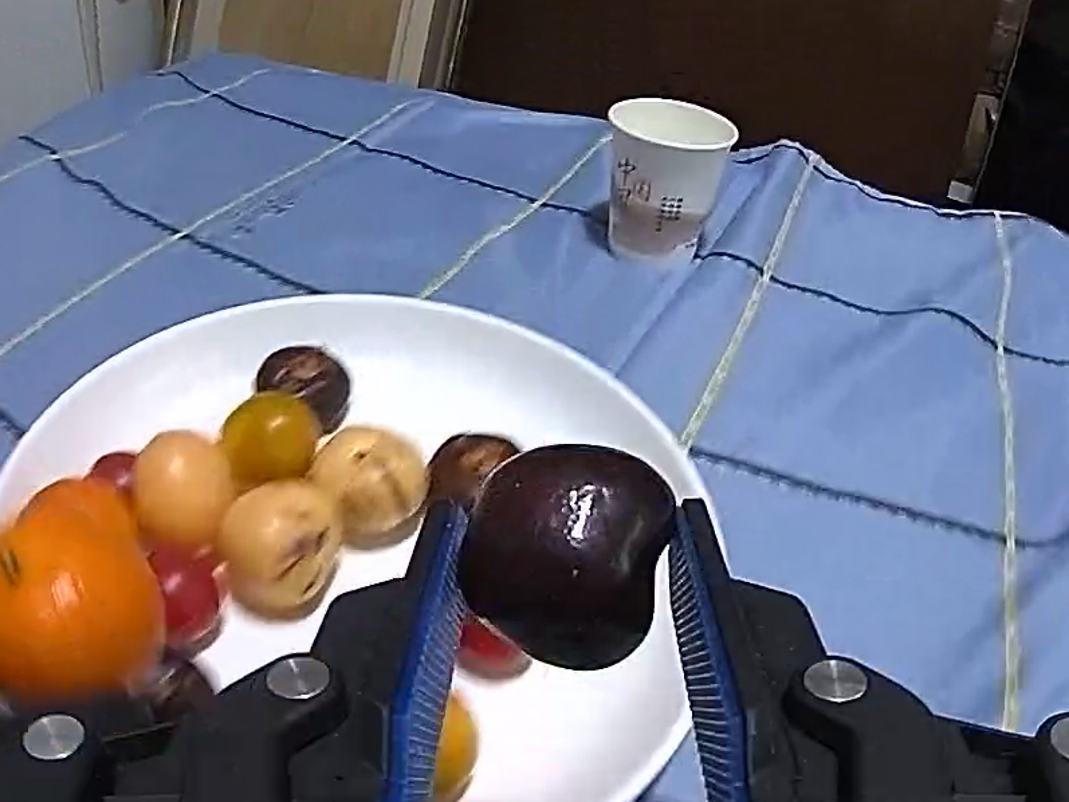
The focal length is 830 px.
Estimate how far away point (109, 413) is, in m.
0.290
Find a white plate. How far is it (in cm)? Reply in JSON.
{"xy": [576, 749], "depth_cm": 22.3}
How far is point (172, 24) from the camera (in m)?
1.435
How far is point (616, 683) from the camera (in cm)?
24.4
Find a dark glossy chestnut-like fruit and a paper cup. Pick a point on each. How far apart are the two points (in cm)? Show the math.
Dark glossy chestnut-like fruit: pixel (568, 530), depth ≈ 10.9 cm
Paper cup: pixel (665, 149), depth ≈ 43.0 cm
Gap in the image plane ≈ 12.8 cm
Depth gap = 43.0 − 10.9 = 32.1 cm
Distance = √(gap in the image plane² + depth gap²) = √(12.8² + 32.1²) = 34.6 cm
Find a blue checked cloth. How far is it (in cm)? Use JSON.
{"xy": [955, 428], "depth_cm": 38.5}
